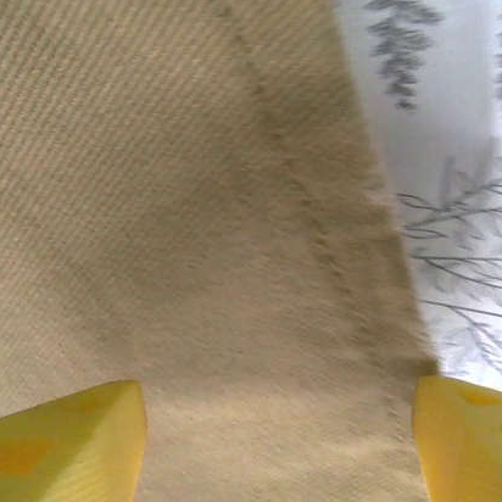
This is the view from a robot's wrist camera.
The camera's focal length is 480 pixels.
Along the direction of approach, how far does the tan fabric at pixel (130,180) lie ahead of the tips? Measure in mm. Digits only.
11

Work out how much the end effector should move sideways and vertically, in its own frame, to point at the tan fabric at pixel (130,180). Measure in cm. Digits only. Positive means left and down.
3, -4

